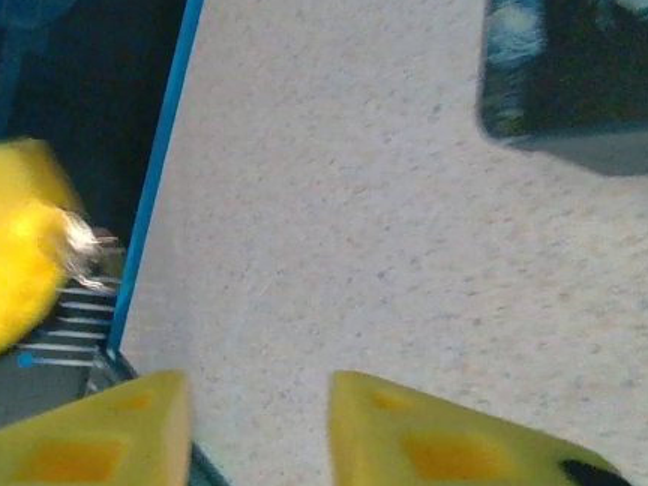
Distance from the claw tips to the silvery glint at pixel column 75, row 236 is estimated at 5.8 cm.
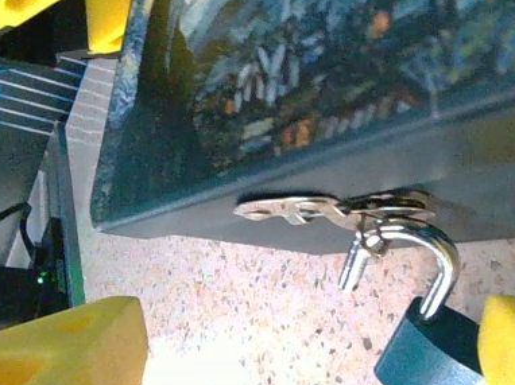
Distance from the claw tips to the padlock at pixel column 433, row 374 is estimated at 3.2 cm.
